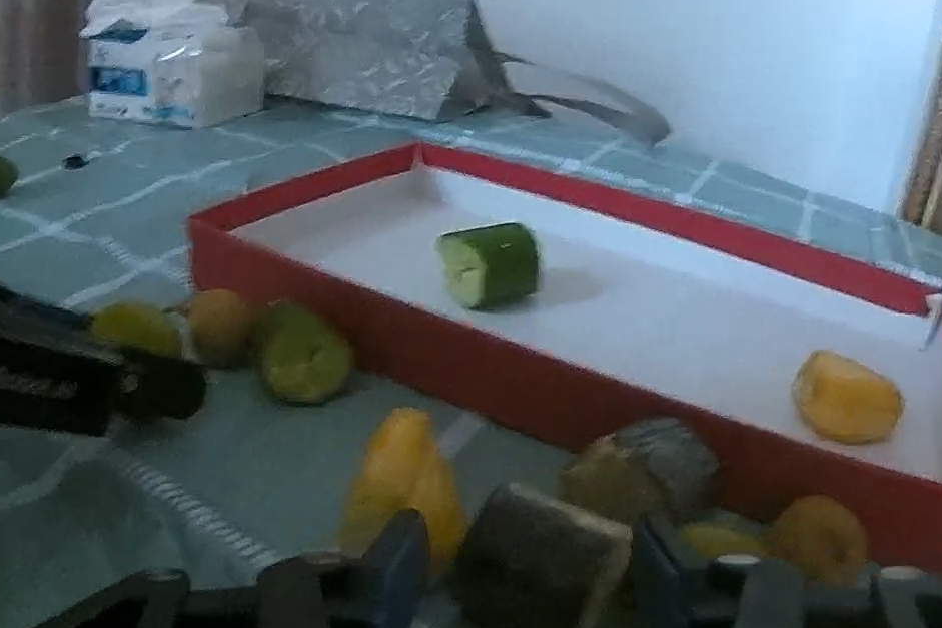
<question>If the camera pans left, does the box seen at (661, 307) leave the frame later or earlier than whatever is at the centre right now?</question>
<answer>earlier</answer>
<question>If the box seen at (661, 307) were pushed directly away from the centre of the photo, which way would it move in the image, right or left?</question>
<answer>right</answer>
